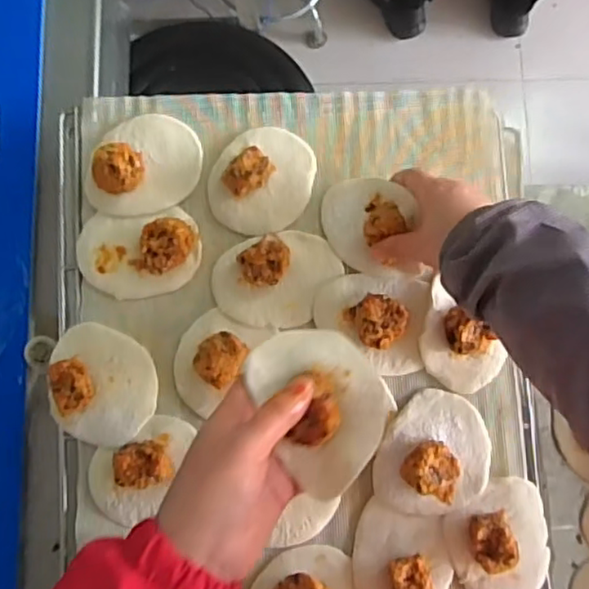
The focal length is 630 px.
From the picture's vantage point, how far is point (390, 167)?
0.588 metres

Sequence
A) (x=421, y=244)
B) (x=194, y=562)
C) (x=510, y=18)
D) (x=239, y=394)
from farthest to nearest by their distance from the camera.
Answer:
(x=510, y=18) → (x=421, y=244) → (x=239, y=394) → (x=194, y=562)

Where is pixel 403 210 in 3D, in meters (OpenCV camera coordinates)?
(0.093, -0.071, 0.543)

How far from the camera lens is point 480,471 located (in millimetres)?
524

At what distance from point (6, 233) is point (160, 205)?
0.163 metres

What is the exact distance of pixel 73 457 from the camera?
543 mm

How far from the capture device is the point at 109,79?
2.272 feet

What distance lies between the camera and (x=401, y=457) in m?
0.524

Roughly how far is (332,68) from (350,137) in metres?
1.161

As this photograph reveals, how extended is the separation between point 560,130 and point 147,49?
1.111 metres

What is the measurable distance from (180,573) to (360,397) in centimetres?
15.0

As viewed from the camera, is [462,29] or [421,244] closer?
[421,244]

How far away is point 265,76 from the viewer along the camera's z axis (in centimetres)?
84.5

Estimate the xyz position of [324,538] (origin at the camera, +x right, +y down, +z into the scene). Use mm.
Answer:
(25, 205, 519)

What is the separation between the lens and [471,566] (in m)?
0.509

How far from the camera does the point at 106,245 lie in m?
0.566

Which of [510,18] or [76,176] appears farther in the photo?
[510,18]

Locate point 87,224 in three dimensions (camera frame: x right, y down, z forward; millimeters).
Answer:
(-183, -61, 575)

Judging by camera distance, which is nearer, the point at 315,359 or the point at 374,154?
the point at 315,359

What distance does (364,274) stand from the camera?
56.6 cm

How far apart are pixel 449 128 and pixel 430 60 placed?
44.05 inches

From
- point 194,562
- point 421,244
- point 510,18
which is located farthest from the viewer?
point 510,18

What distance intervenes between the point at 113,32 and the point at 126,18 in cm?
5.1
